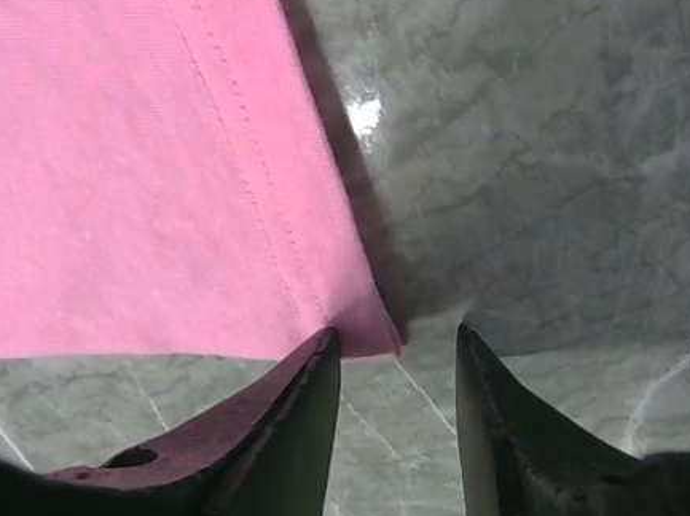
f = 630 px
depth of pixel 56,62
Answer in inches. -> Close to 5.2 in.
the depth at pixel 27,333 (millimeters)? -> Approximately 197 mm.
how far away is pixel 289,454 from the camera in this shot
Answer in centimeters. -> It's roughly 9.7 cm from the lens.
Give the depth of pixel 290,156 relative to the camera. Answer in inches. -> About 5.0 in.
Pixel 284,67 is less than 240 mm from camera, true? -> yes
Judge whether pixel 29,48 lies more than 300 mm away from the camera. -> no
